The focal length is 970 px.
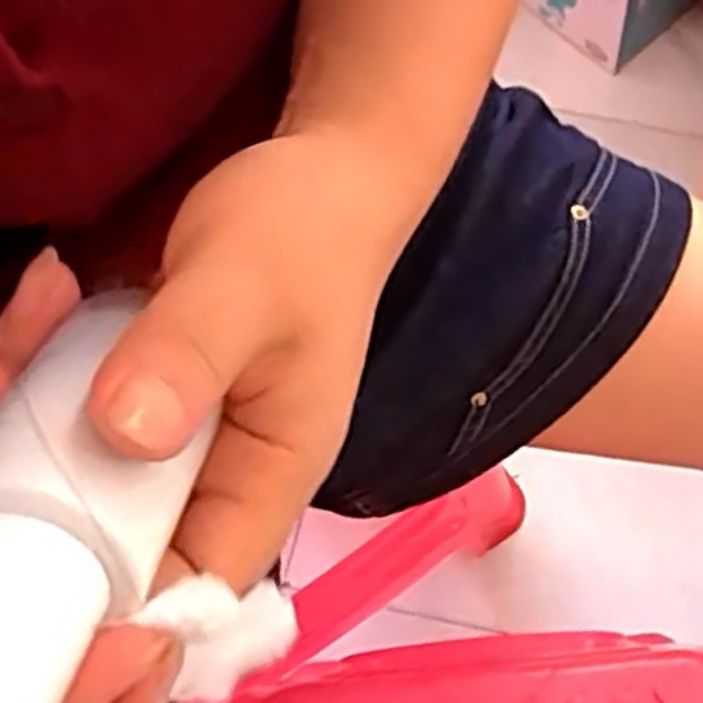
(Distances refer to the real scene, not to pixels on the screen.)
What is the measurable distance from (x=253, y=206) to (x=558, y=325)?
0.828 feet

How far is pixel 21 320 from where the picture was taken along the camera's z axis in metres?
0.221

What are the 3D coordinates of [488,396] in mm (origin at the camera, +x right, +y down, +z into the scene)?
(64, 21, 441)

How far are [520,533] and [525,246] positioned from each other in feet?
1.842

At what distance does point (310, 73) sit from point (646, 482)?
0.775 metres

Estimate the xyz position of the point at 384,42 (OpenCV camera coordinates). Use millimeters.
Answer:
(10, -75, 252)

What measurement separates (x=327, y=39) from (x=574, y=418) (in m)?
0.264

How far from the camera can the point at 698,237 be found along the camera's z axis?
1.537ft

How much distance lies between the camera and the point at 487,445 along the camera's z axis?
0.467m

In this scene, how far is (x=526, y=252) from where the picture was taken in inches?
17.11

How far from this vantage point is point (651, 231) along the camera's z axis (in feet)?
1.466

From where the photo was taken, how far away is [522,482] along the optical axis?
949 millimetres

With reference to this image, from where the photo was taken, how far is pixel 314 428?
0.220m

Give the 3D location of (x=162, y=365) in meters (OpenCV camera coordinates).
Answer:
(-0.032, 0.003, 0.178)

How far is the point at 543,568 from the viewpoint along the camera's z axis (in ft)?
3.051

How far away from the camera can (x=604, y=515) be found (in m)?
0.943
